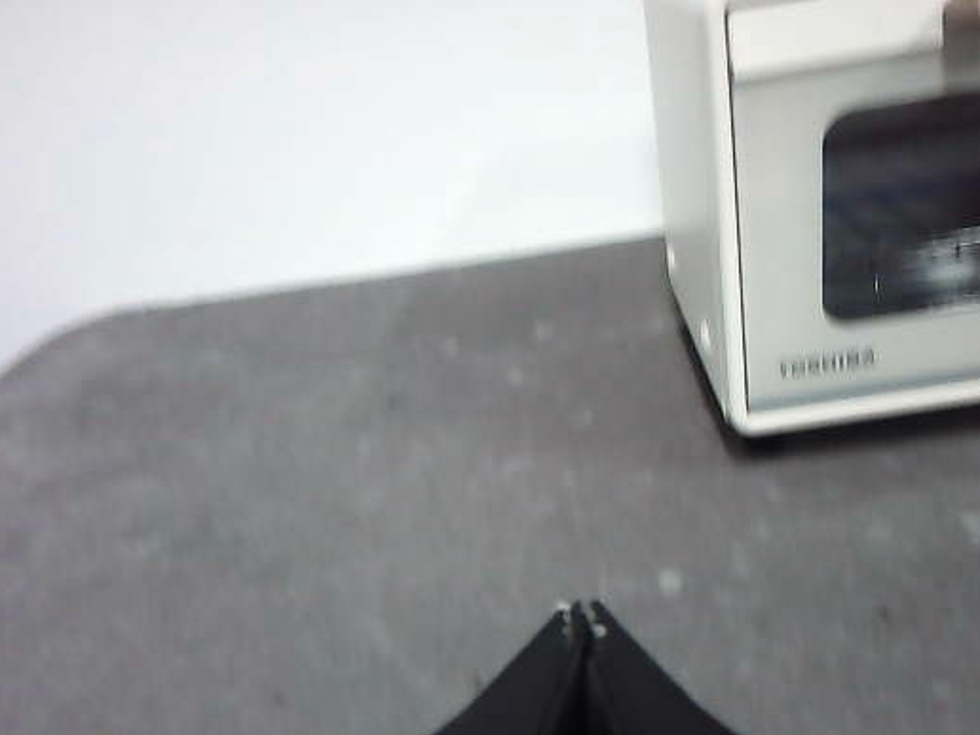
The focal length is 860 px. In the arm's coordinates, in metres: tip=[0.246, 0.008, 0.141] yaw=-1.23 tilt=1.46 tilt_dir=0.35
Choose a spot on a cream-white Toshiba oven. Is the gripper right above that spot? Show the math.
Cream-white Toshiba oven: at (920, 190)
Going straight down, the gripper lands: below the picture
Offset right in the picture ≈ 0.130 m
Offset up in the picture ≈ 0.245 m
Picture right, in the arm's axes = (cos(yaw), sin(yaw)) = (cos(-1.23), sin(-1.23)) = (0.334, -0.942)
Picture up, in the arm's axes = (-sin(yaw), cos(yaw)) = (0.942, 0.334)
Move = offset right × picture right + offset up × picture up = 0.130 × (0.334, -0.942) + 0.245 × (0.942, 0.334) = (0.274, -0.041) m
New position = tip + move = (0.246, 0.008) + (0.274, -0.041) = (0.520, -0.033) m
Distance to move = √(0.274² + (-0.041)²) = 0.277 m
Lined up (within 0.02 m)? 0.277 ≥ 0.02, so no
